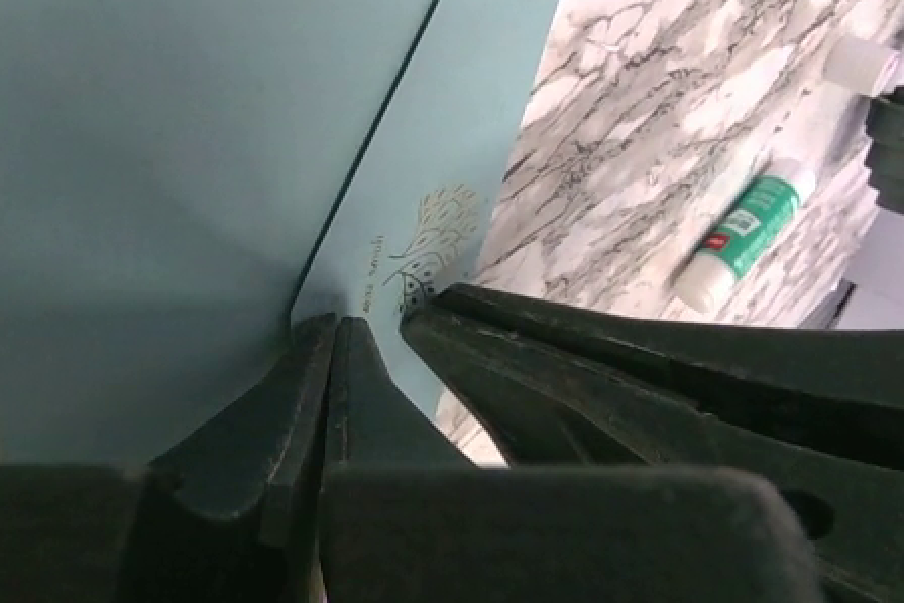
Prompt: the green-and-white glue stick how wide
Give it in meters. Round it. Reply in plain English.
Response: 0.02 metres

Prompt: How far back from the lens is the green-and-white glue stick, in meters? Round it. Reply in plain English.
Response: Approximately 0.32 metres.

